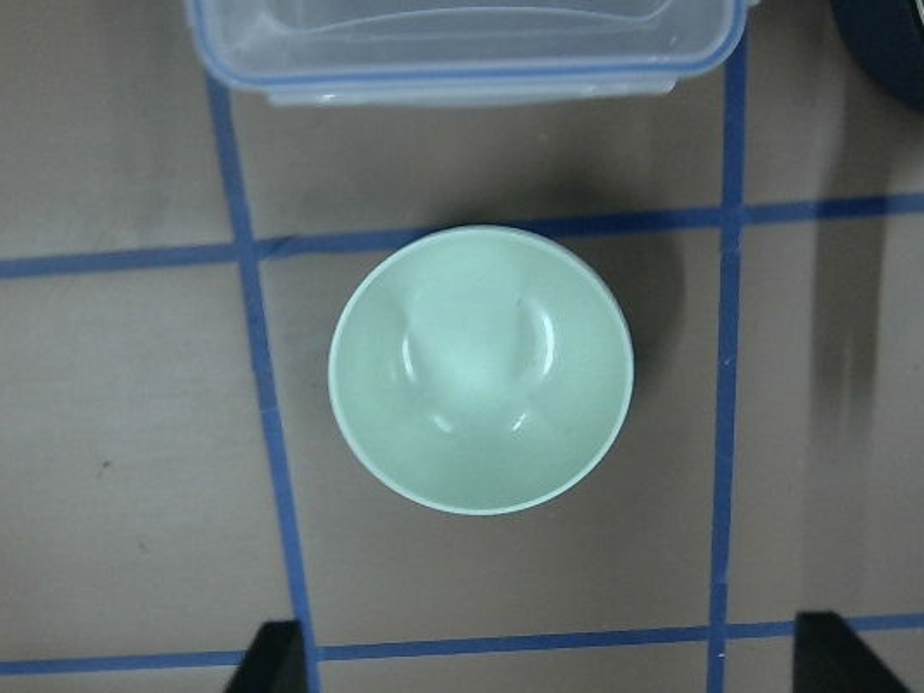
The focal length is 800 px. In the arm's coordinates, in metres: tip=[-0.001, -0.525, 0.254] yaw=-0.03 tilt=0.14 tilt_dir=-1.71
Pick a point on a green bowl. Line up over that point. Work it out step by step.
Green bowl: at (479, 360)
Spot straight below the gripper: (516, 335)
Error right in the image ≈ -0.019 m
Error up in the image ≈ -0.014 m
Image right, in the arm's axes = (cos(yaw), sin(yaw)) = (cos(-0.03), sin(-0.03)) = (1.000, -0.030)
Image up, in the arm's axes = (-sin(yaw), cos(yaw)) = (0.030, 1.000)
Move = error right * image right + error up * image up = -0.019 * (1.000, -0.030) + (-0.014) * (0.030, 1.000) = (-0.019, -0.013) m
Target = tip + move = (-0.001, -0.525) + (-0.019, -0.013) = (-0.020, -0.538) m
Length of the move = sqrt((-0.019)^2 + (-0.013)^2) = 0.023 m
Lined up before the move (within 0.02 m)? 0.023 >= 0.02, so no
